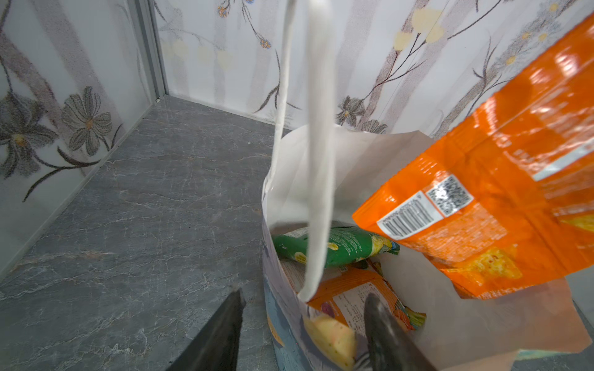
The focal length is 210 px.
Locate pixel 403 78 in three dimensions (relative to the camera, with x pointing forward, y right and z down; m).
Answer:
(0.540, 0.261, -0.256)

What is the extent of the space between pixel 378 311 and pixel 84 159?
529 millimetres

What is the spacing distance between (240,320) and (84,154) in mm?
475

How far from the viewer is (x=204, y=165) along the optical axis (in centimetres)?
43.0

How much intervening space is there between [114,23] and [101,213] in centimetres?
32.4

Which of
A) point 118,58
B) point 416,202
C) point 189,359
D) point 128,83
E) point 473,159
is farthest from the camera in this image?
point 128,83

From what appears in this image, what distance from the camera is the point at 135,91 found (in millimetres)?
467

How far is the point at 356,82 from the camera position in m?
0.544

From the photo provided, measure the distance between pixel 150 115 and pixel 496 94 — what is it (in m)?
0.583

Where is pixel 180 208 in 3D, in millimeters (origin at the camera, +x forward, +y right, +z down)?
(361, -214, 41)

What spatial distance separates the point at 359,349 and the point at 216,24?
576mm

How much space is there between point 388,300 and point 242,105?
1.813 feet

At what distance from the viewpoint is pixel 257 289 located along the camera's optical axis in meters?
0.321

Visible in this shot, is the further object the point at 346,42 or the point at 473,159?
the point at 346,42

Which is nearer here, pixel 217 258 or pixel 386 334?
pixel 386 334

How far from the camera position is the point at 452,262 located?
0.133m

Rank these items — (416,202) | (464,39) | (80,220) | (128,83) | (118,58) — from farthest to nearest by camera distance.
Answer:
(464,39) → (128,83) → (118,58) → (80,220) → (416,202)

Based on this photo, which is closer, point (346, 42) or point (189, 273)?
point (189, 273)

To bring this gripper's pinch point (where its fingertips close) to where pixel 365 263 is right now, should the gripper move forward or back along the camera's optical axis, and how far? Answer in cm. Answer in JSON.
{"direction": "forward", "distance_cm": 17.3}

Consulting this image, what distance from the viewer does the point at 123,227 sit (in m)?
0.316

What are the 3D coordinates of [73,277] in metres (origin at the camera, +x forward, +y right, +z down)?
(0.265, -0.297, 0.113)

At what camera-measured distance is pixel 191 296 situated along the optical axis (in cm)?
29.0

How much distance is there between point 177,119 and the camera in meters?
0.484

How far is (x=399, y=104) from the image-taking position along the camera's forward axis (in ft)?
1.927

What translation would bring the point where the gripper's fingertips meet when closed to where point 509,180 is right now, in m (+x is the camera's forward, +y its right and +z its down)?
(0.001, 0.096, -0.052)

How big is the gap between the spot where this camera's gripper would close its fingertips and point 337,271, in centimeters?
16.5

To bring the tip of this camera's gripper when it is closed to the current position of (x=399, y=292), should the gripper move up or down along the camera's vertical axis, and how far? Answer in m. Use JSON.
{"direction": "down", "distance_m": 0.080}
